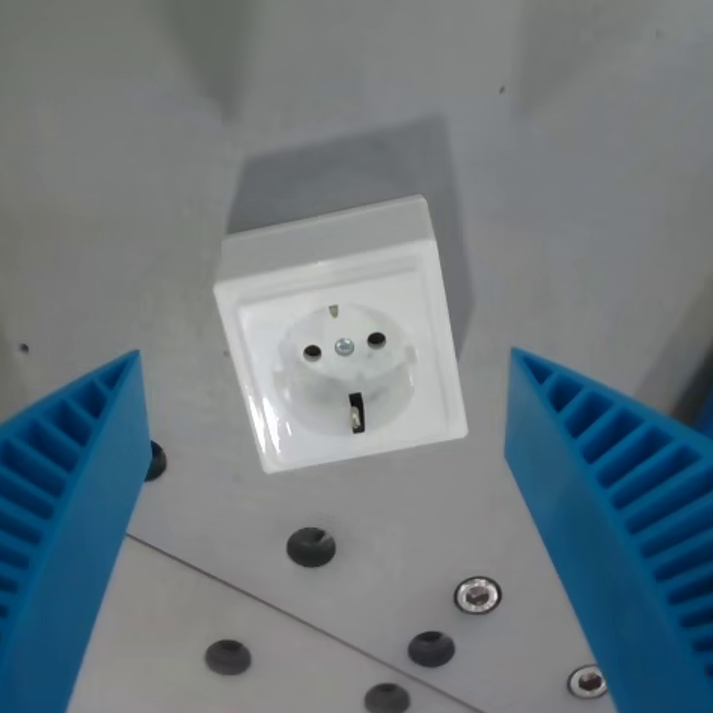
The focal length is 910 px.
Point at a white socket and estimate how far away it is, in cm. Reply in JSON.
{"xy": [333, 308], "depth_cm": 24.9}
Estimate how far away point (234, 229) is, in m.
0.286
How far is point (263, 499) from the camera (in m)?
0.327
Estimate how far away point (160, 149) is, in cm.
27.6
